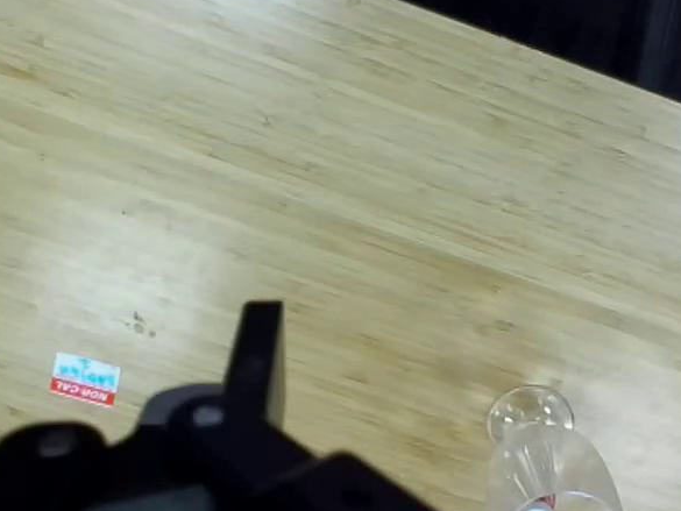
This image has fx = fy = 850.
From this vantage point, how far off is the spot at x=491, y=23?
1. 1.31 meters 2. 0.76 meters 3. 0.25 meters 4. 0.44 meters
1
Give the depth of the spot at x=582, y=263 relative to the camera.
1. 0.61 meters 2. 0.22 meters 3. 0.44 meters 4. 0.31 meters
1
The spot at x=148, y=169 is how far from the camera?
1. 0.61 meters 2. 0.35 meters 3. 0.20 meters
1
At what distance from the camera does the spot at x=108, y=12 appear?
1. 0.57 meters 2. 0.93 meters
1
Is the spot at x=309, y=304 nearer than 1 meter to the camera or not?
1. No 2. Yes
2
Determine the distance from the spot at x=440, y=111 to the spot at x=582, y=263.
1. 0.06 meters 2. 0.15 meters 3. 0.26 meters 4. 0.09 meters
2
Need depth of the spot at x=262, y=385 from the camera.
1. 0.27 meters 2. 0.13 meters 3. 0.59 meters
2
